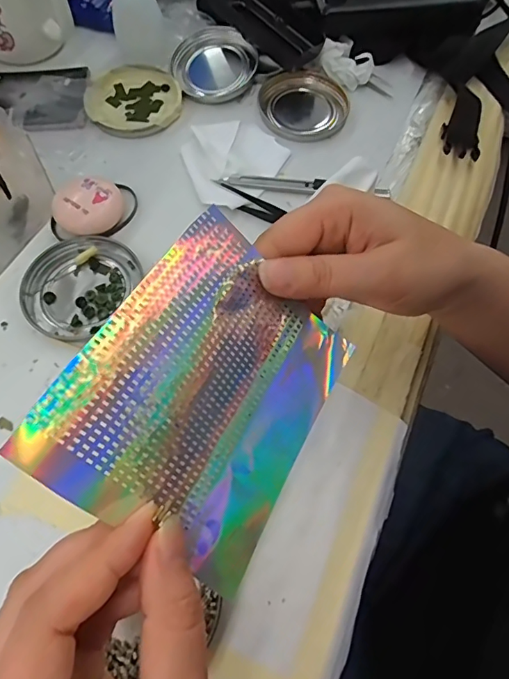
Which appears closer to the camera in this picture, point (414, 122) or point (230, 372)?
point (230, 372)

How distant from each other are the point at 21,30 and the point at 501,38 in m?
0.44

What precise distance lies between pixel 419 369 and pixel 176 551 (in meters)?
0.21

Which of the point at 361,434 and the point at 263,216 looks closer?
the point at 361,434

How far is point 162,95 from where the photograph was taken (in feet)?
1.35

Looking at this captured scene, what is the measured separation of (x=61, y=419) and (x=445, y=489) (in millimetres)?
385

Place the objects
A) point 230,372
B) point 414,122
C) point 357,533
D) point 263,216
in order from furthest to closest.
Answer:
point 414,122 → point 263,216 → point 357,533 → point 230,372

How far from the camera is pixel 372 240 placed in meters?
0.22

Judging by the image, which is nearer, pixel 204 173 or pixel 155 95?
pixel 204 173

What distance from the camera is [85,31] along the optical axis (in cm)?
44.9

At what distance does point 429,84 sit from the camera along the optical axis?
0.42m

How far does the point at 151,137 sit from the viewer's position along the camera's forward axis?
388 mm

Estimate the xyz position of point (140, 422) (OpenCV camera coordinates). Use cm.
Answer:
(-4.2, 3.0, 18.0)

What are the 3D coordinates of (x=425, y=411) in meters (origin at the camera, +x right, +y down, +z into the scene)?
(0.188, 0.078, 0.519)

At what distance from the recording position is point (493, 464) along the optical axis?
466 millimetres

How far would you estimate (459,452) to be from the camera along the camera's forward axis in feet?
1.57

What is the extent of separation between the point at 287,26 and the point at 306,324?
331 millimetres

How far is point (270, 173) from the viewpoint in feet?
1.23

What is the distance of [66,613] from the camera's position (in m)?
0.15

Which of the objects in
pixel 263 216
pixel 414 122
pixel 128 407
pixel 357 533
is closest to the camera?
pixel 128 407

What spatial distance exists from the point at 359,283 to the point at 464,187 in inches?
8.76

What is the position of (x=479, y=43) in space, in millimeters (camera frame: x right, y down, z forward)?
(212, -278, 422)

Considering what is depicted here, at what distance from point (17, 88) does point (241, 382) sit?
1.202 ft
